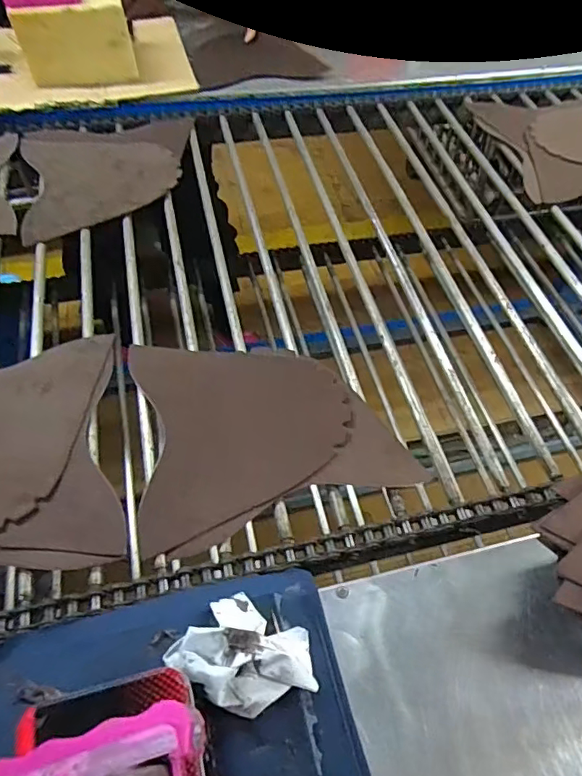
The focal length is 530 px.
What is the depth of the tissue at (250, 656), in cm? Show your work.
Edge pixels: (210, 602), (318, 691)
True size ≈ 10.6 cm
Size in the image = √((318 - 210)² + (691 - 602)²) = 140 px
Distance from the camera = focal length · true size / size in the image = 530 · 10.6 / 140 = 40.1 cm
